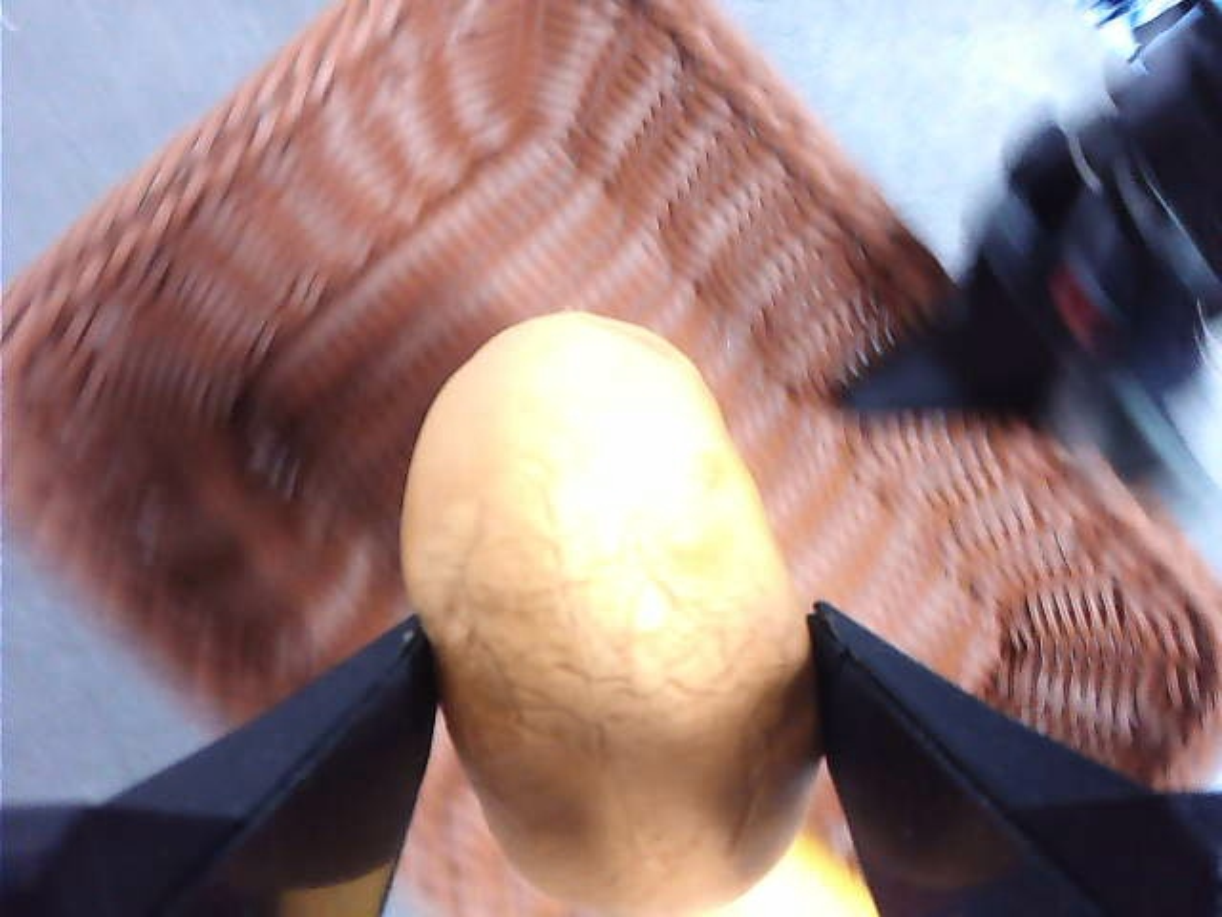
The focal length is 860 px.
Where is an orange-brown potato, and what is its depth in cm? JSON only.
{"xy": [602, 610], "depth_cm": 11.9}
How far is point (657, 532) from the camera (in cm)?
12.3
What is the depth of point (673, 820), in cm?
12.7
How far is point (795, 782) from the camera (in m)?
0.141
